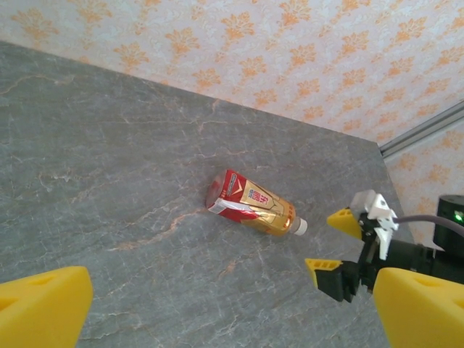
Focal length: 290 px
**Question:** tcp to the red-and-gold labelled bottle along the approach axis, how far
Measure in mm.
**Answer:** 313

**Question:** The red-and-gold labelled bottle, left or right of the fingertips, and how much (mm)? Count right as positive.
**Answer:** 3

